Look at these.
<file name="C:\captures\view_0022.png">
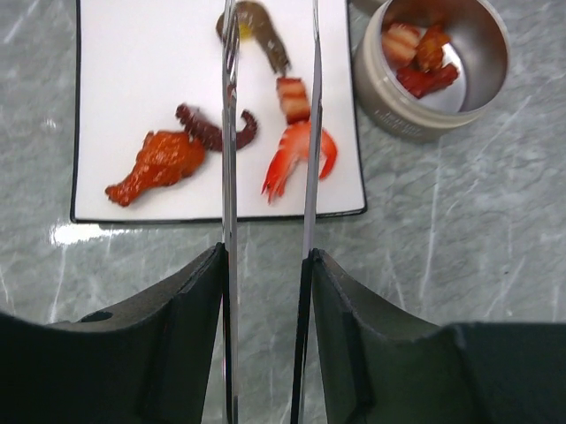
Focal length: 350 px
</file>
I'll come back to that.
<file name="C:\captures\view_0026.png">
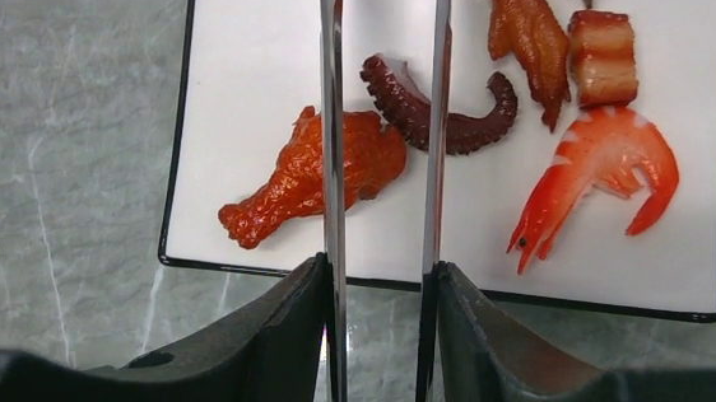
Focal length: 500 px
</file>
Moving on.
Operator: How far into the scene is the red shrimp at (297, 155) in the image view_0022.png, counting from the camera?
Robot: 266 mm from the camera.
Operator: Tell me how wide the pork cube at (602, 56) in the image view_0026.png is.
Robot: Something like 22 mm.
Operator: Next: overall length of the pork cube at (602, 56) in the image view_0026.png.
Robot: About 33 mm, I think.
